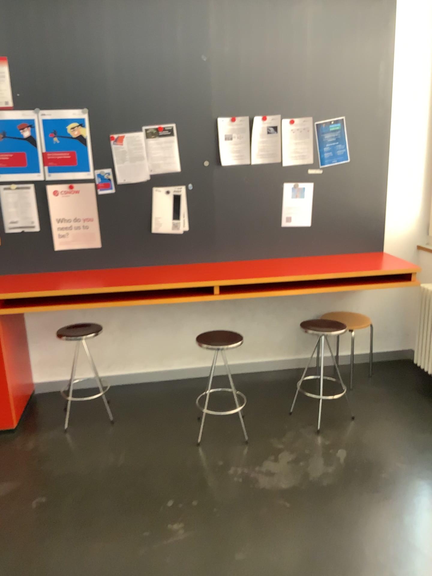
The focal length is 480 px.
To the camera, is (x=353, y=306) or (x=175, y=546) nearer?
(x=175, y=546)

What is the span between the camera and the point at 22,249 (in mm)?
3191

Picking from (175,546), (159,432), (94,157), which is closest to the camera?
(175,546)

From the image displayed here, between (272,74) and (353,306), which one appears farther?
(353,306)

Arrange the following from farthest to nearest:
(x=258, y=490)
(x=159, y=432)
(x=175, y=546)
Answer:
(x=159, y=432) → (x=258, y=490) → (x=175, y=546)

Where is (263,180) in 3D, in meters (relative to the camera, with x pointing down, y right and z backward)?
(-0.70, 0.33, -3.31)

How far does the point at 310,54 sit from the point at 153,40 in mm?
1026

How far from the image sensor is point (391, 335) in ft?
12.5

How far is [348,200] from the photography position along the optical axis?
11.2ft

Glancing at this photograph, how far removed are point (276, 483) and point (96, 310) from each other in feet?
5.29

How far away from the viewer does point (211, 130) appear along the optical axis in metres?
3.19

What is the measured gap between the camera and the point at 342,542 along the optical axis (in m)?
2.03

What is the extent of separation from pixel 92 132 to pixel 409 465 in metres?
2.70

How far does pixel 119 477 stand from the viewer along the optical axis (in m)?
2.50

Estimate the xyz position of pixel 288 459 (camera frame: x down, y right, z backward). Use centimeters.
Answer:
(96, 40, -262)

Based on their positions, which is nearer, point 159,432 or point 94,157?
point 159,432

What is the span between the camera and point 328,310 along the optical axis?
3.73m

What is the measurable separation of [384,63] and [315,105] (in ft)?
1.79

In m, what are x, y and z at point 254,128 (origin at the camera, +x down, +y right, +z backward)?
(-1.03, 0.26, -3.21)

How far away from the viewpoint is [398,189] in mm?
3535

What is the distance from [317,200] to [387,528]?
6.89 ft

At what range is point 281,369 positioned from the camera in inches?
146

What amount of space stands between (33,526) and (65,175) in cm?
203
